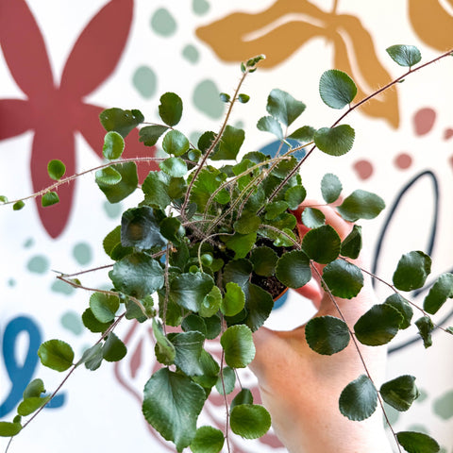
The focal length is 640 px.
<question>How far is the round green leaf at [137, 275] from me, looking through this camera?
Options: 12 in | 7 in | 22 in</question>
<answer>12 in</answer>
